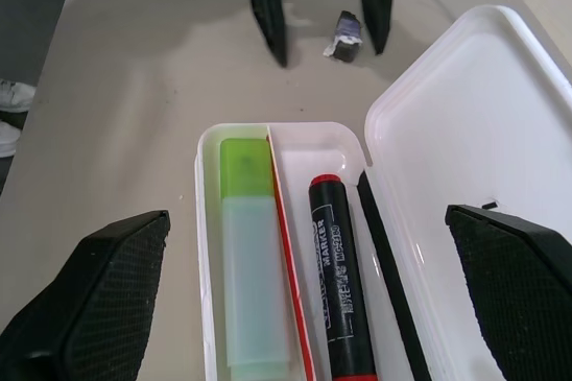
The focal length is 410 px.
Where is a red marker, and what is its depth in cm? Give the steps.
Pixel: (338, 335)
Endpoints: (324, 310), (363, 304)
Span in pixels = sqrt((363 - 324)**2 + (310 - 304)**2) = 39 px
Real span ~ 1.7 cm
Depth = focal length * real span / span in pixels = 410 * 1.7 / 39 = 17.9 cm
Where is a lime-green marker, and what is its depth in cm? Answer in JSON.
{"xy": [246, 261], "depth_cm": 18.9}
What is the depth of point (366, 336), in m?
0.174
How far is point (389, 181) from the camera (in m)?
0.221
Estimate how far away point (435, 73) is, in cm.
20.3
